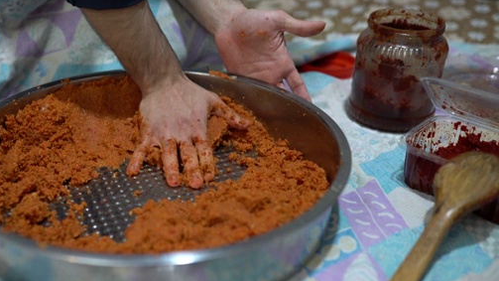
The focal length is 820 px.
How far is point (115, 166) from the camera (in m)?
1.034
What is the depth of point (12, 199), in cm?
95.5
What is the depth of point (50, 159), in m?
1.029
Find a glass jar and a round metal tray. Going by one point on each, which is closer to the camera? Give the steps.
Glass jar: pixel (396, 69), depth ≈ 107.7 cm
Round metal tray: pixel (170, 268), depth ≈ 79.2 cm
Compare the depths: 79.2 < 107.7
Closer to the camera: round metal tray
